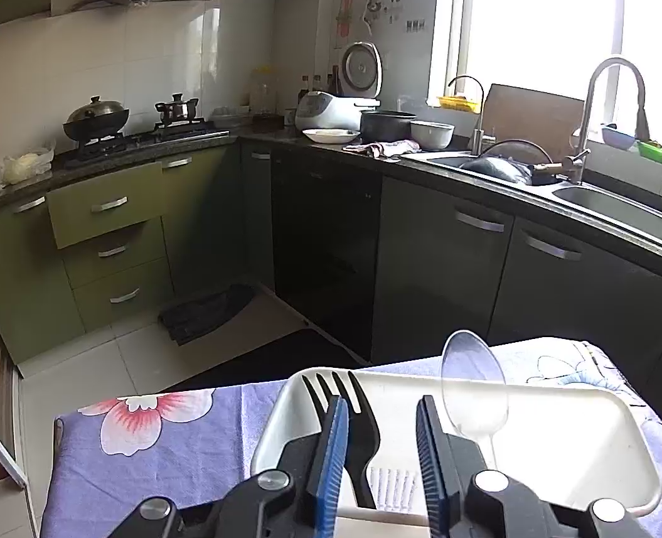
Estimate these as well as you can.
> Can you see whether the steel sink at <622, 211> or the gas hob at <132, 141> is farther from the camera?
gas hob
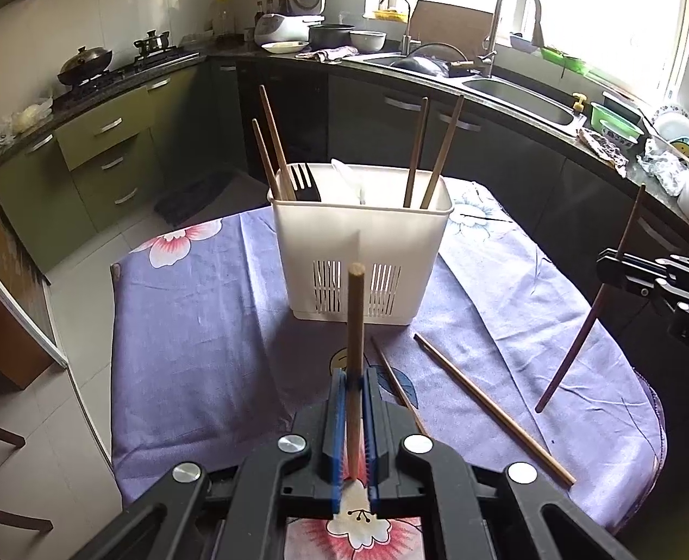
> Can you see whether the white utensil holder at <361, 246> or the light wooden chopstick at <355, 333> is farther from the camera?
white utensil holder
